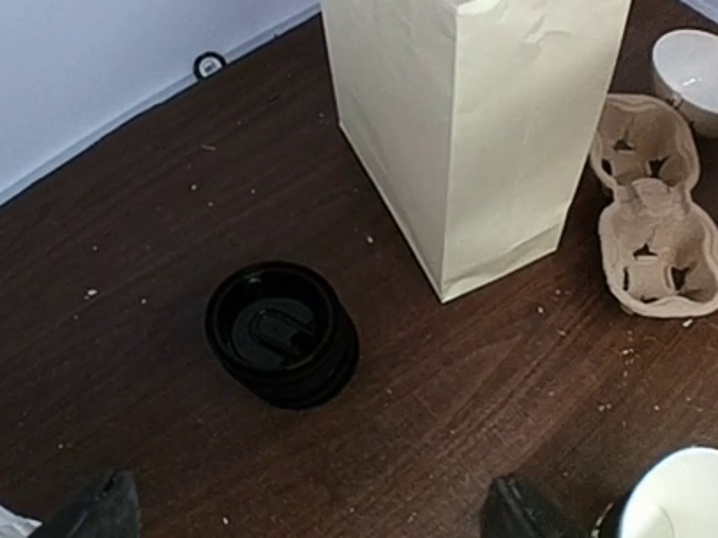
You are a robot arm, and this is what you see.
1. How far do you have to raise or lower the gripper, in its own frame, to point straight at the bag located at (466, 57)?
4.0 cm up
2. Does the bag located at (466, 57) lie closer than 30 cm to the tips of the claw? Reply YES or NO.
YES
